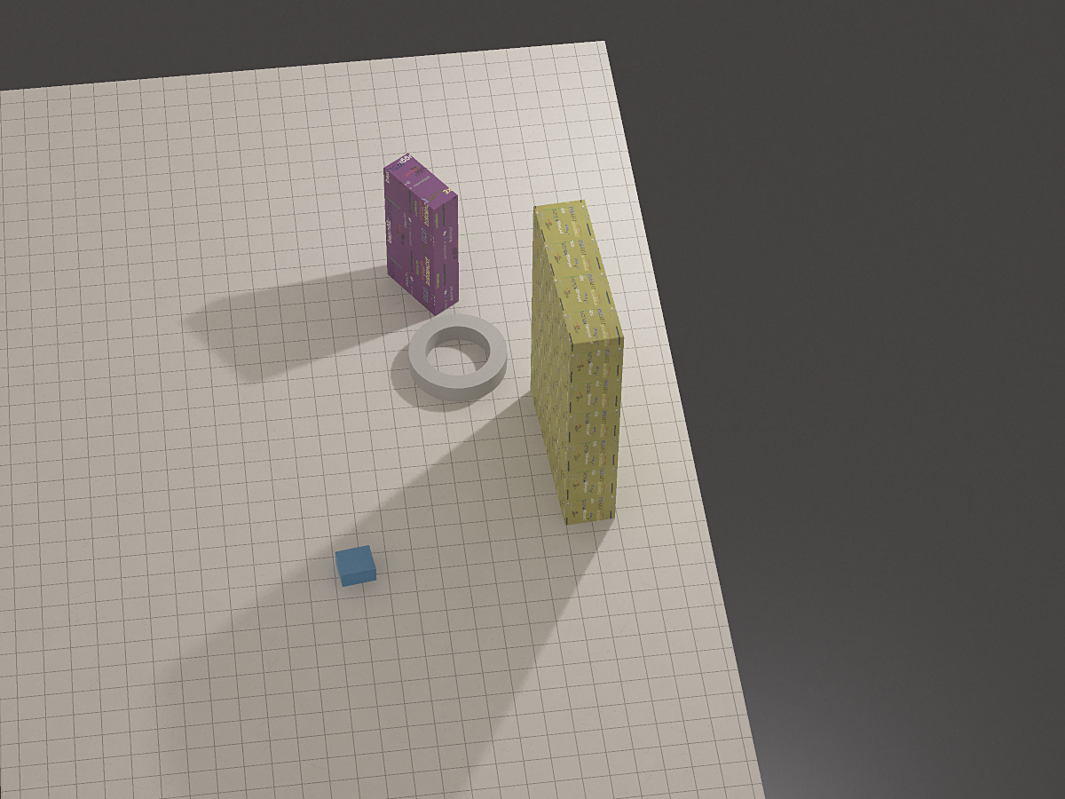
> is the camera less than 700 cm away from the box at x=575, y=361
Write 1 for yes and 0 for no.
1
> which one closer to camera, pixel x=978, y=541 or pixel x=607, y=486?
pixel x=607, y=486
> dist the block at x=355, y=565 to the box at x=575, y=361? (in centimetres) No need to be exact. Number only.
36
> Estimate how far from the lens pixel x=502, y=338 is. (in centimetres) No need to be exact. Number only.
358
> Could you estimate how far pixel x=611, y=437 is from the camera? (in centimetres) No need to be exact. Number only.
333
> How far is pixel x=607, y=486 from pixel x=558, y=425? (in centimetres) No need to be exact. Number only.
9
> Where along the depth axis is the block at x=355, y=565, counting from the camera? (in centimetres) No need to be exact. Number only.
337
